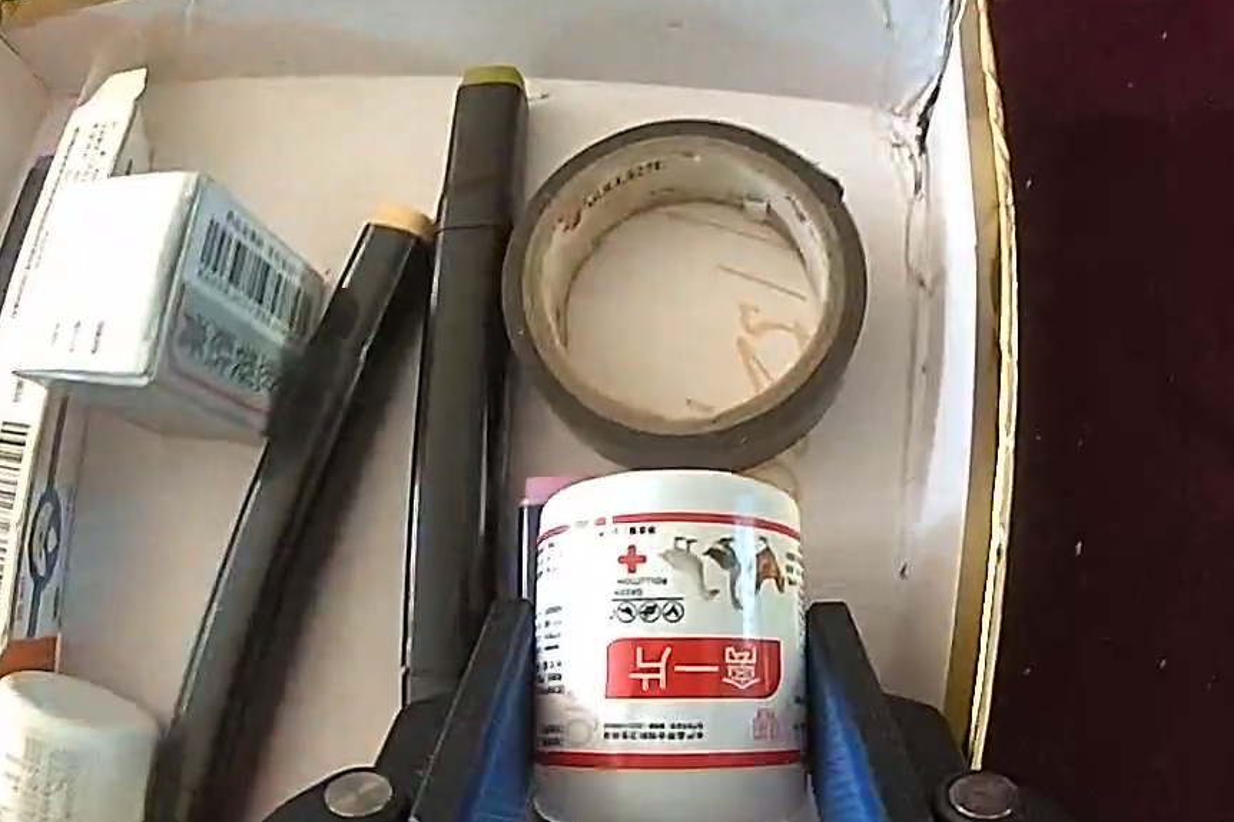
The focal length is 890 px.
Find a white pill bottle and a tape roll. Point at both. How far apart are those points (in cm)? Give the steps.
White pill bottle: at (664, 577), depth ≈ 10.5 cm
Tape roll: at (664, 163), depth ≈ 15.2 cm
Gap across the image ≈ 6.4 cm
Depth gap = 15.2 − 10.5 = 4.7 cm
Distance = √(gap across the image² + depth gap²) = √(6.4² + 4.7²) = 7.9 cm
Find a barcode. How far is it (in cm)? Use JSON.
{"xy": [12, 441], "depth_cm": 13.0}
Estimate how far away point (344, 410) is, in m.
0.153
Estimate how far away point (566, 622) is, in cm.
10.7
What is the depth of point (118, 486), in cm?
15.4
